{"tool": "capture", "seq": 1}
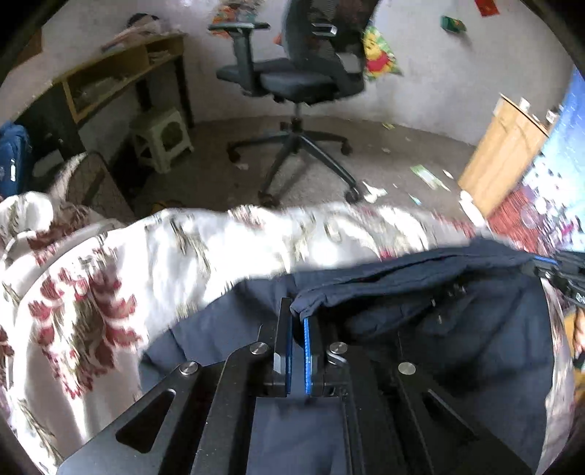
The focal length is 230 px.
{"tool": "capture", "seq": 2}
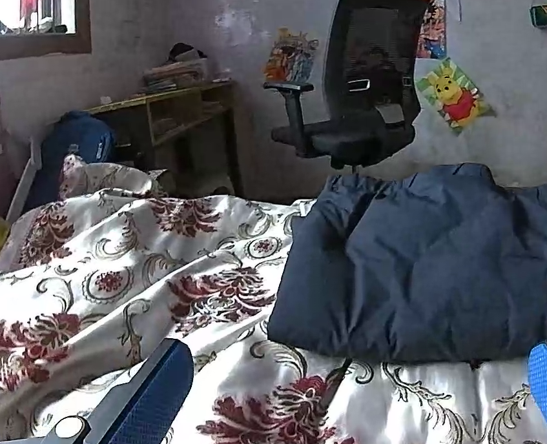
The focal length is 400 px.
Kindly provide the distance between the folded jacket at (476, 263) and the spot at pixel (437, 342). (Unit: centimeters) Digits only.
9.5
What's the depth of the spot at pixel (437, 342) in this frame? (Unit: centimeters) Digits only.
37.0
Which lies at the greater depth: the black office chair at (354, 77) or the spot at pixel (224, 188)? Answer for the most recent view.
spot at pixel (224, 188)
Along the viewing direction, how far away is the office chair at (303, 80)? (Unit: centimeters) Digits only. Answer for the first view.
54.5
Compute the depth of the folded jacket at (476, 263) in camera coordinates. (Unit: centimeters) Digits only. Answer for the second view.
37.8
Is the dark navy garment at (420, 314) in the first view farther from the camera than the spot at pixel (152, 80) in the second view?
no
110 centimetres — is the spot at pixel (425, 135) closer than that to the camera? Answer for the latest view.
no
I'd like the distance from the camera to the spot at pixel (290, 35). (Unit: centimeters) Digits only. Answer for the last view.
197.8
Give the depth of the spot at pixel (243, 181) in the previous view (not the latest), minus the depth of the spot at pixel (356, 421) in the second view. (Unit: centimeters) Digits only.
61.1
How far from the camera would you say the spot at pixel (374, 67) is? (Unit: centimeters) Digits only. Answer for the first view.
111.2
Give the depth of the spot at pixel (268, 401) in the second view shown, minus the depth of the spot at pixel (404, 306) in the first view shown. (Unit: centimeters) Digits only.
23.4
